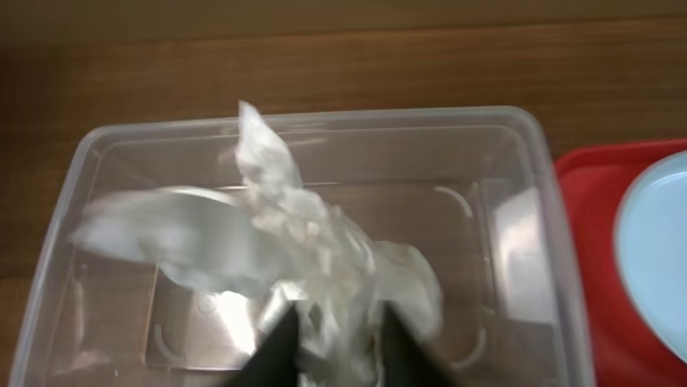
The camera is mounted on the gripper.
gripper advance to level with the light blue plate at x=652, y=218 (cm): 17
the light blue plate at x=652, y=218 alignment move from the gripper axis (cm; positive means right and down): [25, 7]
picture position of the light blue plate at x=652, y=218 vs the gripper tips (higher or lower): higher
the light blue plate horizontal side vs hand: right
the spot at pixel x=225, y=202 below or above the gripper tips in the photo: above
